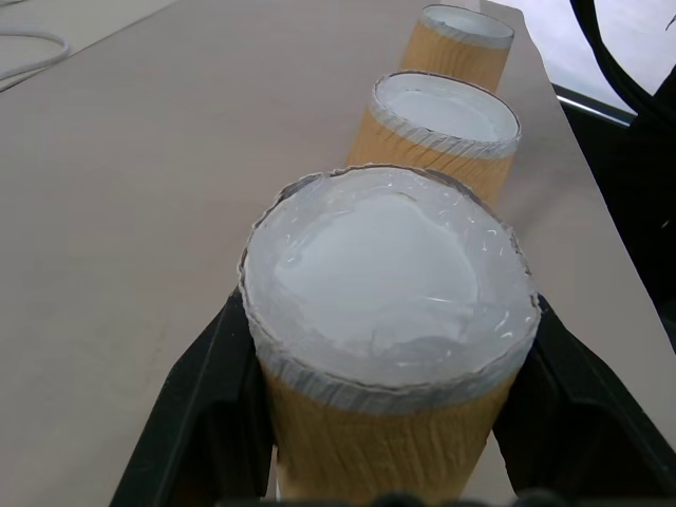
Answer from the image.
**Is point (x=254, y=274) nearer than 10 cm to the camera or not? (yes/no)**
Yes.

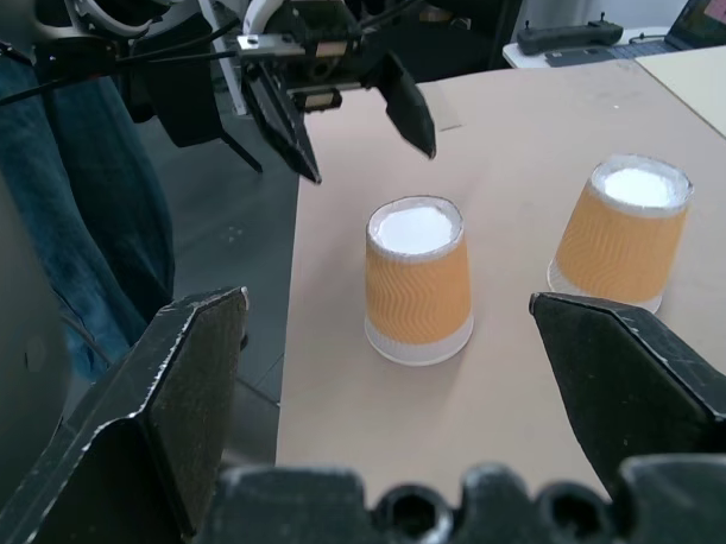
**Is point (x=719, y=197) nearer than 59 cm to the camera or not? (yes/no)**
Yes.

